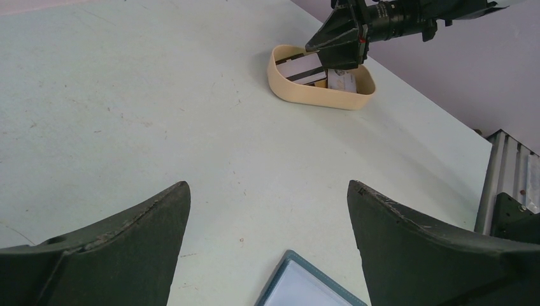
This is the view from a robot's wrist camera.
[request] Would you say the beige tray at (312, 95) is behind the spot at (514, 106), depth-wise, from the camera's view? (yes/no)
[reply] no
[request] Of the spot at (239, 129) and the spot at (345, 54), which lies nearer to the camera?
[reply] the spot at (239, 129)
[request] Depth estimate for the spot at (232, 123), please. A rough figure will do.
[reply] 392 millimeters
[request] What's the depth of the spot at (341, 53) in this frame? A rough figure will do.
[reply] 453 millimeters
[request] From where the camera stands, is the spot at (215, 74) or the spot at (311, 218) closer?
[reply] the spot at (311, 218)
